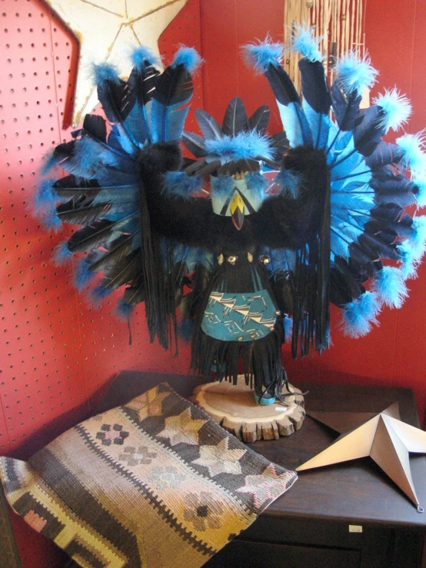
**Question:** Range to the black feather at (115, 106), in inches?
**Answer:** About 58.7in.

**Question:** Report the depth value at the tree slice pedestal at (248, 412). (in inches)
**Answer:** About 70.6in.

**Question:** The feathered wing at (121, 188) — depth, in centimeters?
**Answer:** About 158.5cm.

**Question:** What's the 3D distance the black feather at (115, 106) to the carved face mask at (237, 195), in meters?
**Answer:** About 0.320m.

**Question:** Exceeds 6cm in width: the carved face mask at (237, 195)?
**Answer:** Yes.

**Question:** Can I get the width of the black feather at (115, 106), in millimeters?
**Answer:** About 46mm.

